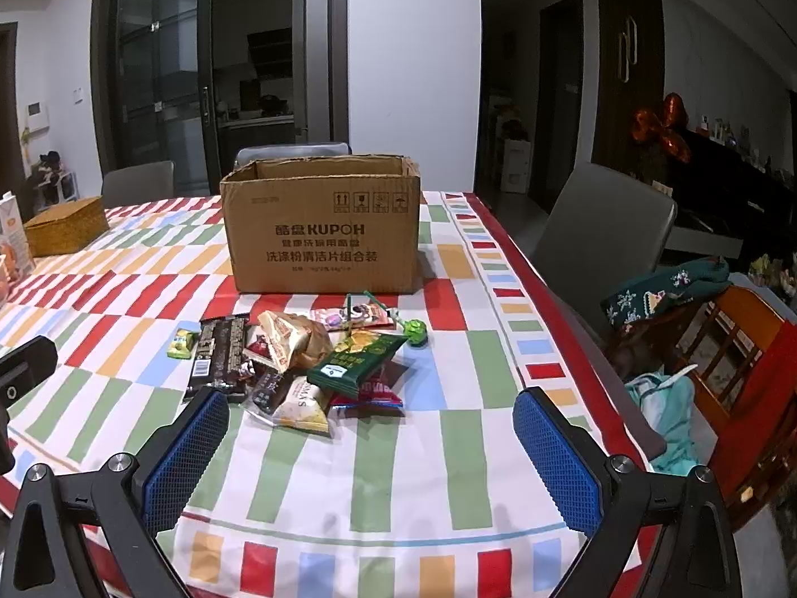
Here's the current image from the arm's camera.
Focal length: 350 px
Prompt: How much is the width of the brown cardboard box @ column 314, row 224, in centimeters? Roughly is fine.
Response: 23

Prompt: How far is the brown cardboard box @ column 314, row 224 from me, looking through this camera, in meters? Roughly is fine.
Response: 0.38

